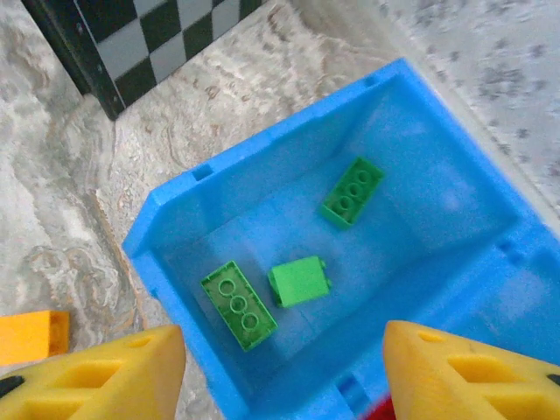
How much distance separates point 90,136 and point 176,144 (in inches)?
3.05

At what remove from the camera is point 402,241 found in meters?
0.32

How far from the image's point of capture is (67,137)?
31.0 centimetres

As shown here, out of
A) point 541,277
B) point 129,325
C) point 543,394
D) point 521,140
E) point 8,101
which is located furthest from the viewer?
point 521,140

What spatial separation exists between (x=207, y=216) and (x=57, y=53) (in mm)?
179

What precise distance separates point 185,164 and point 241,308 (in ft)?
0.47

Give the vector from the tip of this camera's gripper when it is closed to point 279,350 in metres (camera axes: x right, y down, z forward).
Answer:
(-0.002, 0.079, 0.186)

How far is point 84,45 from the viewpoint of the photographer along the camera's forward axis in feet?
0.79

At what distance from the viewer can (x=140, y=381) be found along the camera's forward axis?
0.07 meters

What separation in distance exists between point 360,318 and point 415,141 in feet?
0.47

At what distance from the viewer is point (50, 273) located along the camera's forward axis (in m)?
0.27

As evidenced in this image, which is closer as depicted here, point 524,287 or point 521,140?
point 524,287

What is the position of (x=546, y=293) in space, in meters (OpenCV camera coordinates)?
(0.185, 0.058, 0.235)

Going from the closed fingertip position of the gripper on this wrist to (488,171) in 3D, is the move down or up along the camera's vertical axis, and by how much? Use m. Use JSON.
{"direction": "up", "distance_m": 0.062}

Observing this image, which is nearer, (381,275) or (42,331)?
(42,331)

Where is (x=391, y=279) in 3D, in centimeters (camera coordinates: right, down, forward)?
(10.1, 6.3, 31.1)

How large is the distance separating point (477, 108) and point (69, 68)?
1.397 feet

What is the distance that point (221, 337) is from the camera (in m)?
0.28

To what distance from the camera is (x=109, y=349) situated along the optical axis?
0.247 ft

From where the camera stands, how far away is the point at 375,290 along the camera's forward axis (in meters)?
0.31

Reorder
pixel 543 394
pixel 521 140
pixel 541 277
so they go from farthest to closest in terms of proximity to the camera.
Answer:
pixel 521 140 → pixel 541 277 → pixel 543 394

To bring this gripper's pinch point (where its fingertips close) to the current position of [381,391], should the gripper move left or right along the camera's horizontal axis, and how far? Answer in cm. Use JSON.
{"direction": "right", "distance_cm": 5.2}

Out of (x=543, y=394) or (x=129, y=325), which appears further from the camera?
(x=129, y=325)

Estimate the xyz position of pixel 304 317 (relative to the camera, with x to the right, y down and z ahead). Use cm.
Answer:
(1.9, 9.1, 29.0)

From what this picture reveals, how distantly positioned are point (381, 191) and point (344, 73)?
0.14 m

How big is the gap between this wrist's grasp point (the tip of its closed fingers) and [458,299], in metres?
0.15

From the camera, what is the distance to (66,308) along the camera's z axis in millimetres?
268
